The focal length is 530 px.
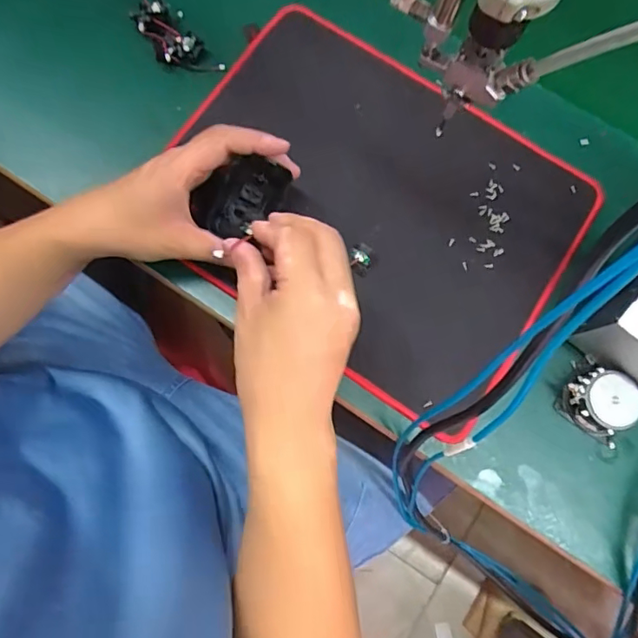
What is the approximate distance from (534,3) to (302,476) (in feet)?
0.917

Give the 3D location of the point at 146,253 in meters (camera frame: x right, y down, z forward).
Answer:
(-0.131, -0.049, 0.391)

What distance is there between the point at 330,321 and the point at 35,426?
0.255m

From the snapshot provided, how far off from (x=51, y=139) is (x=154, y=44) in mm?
132

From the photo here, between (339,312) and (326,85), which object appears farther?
(326,85)

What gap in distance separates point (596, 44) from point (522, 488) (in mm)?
333

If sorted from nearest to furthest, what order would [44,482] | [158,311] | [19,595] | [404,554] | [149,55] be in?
1. [19,595]
2. [44,482]
3. [149,55]
4. [158,311]
5. [404,554]

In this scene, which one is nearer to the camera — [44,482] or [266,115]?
[44,482]

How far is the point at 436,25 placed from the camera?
28.3cm

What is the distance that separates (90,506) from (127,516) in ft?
0.083

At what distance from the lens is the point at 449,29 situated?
28.4 cm

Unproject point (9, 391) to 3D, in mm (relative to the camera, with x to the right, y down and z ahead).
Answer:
(-249, 58, 414)

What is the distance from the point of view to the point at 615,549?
0.423 meters

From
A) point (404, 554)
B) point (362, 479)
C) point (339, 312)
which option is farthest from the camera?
point (404, 554)

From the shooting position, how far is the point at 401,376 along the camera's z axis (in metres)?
0.458

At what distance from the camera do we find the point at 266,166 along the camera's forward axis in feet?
1.278

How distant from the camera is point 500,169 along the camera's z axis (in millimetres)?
473

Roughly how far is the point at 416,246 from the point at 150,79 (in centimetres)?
28.0

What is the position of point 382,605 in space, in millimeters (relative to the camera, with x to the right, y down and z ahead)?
(122, 558, 1059)

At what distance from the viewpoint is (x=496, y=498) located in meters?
0.426

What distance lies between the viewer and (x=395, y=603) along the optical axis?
3.463ft

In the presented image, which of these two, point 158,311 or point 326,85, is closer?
point 326,85

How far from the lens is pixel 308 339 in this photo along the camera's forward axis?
12.23 inches
